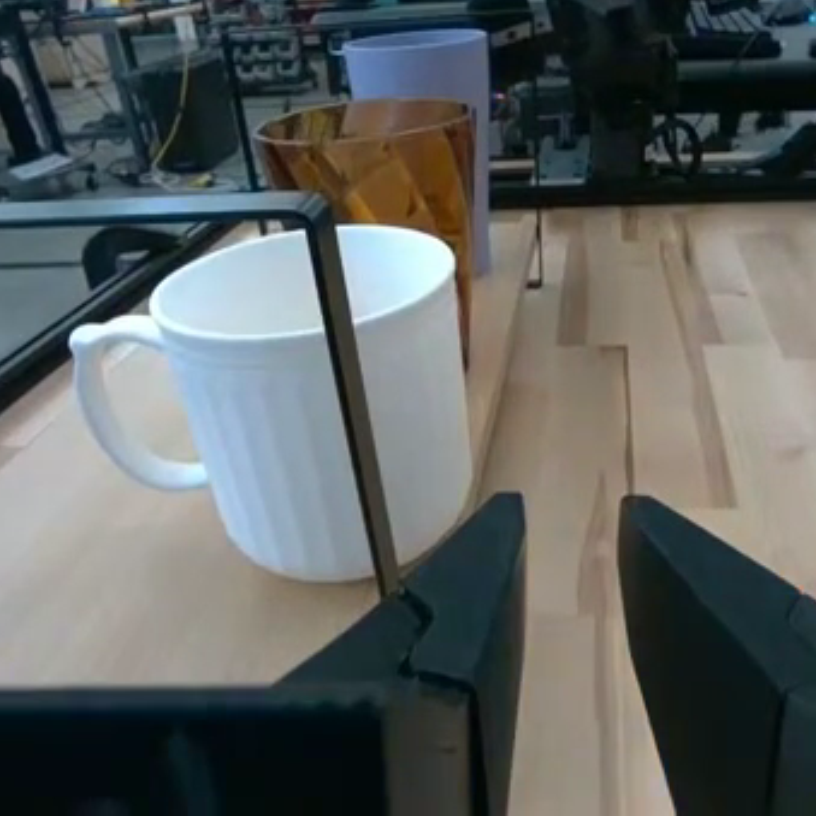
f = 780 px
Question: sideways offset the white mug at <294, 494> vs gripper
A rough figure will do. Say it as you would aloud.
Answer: Left seventy-four millimetres

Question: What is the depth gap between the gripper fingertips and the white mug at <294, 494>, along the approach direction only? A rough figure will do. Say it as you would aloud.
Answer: One hundred seventeen millimetres

